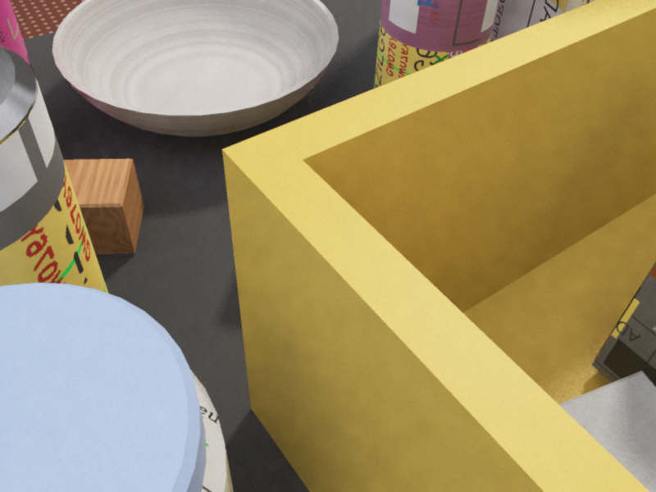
**Camera-to-bowl at pixel (195, 60) range (centimeters)?**
39.5

**Find the depth of the cube at pixel (108, 202). [centimeters]**
27.2

**Depth-wise, how much farther is the spot at pixel (371, 0) than the spot at pixel (359, 260) (centimeters)?**
32.5

**What depth does the camera see the spot at pixel (435, 80) at (centimeters)?**
17.9

**What is the depth value of the spot at pixel (450, 53) (centimeters)?**
29.9

**Next, the distance between the cube at pixel (108, 202) and the bowl at pixel (195, 60). [centimeters]**
15.3

